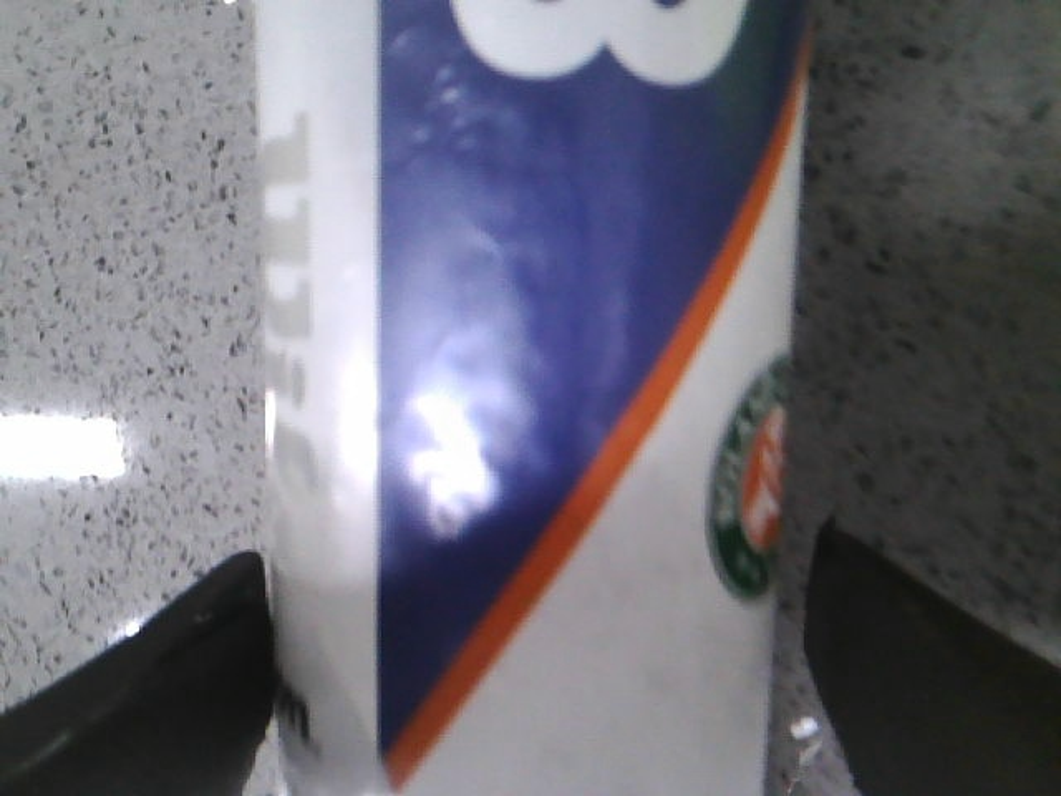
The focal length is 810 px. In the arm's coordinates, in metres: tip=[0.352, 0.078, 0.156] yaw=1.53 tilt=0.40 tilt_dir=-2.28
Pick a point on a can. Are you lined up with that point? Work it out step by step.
Can: at (532, 199)
Spot straight below the gripper: (541, 601)
Error right in the image ~ 0.013 m
Error up in the image ~ 0.053 m
Image right, in the arm's axes = (cos(yaw), sin(yaw)) = (cos(1.53), sin(1.53)) = (0.041, 0.999)
Image up, in the arm's axes = (-sin(yaw), cos(yaw)) = (-0.999, 0.041)
Move = error right * image right + error up * image up = 0.013 * (0.041, 0.999) + 0.053 * (-0.999, 0.041) = (-0.052, 0.015) m
Target = tip + move = (0.352, 0.078) + (-0.052, 0.015) = (0.300, 0.093) m
Distance to move = sqrt((-0.052)**2 + 0.015**2) = 0.054 m
Lined up (within 0.02 m)? 0.054 >= 0.02, so no
